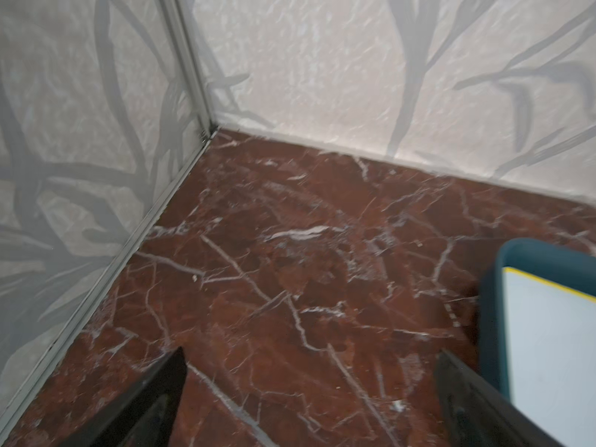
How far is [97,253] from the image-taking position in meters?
0.377

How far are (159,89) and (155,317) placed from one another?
1.106ft

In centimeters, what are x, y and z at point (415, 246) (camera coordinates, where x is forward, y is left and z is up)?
(36.9, -17.6, -3.3)

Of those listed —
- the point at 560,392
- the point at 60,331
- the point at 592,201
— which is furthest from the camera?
the point at 592,201

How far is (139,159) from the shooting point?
0.416 metres

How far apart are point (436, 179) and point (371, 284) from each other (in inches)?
9.42

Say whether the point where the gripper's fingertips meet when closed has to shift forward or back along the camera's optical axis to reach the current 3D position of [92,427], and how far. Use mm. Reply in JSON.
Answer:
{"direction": "back", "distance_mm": 32}

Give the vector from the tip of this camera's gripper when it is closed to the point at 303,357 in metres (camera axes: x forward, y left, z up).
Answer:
(0.193, -0.004, -0.094)

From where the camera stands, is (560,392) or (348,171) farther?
(348,171)

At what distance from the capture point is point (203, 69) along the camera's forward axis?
0.468m

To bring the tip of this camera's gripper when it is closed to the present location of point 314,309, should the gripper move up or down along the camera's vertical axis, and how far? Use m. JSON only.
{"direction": "down", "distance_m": 0.052}

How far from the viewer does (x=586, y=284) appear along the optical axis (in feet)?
1.007

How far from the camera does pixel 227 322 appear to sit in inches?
12.17

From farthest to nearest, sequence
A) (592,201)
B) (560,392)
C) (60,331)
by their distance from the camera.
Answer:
(592,201) > (60,331) > (560,392)

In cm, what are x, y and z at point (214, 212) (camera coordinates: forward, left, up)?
(39.7, 13.0, 1.5)

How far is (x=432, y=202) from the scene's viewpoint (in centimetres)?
41.6

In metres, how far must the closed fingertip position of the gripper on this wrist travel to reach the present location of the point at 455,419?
0.052

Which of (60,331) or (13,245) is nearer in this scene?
(13,245)

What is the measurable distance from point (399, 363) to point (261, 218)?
10.14 inches

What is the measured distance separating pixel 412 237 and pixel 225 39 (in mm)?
427

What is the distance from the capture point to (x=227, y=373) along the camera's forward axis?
28.0 centimetres

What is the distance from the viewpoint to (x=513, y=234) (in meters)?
0.385

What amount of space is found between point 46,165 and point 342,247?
14.62 inches

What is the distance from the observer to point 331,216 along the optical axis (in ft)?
1.299

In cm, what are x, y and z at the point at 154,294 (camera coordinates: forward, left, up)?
(32.6, 18.2, -8.4)

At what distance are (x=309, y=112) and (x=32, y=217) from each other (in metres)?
0.419

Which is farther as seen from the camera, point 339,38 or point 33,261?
point 339,38
